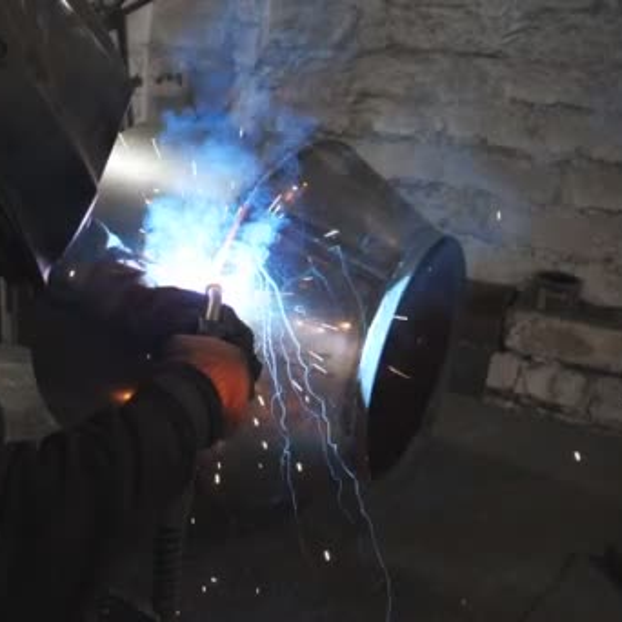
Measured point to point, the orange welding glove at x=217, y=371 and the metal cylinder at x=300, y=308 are one foot apart.
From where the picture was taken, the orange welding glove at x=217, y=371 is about four feet away.
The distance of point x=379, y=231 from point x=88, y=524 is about two feet.
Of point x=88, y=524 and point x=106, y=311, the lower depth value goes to point x=88, y=524.
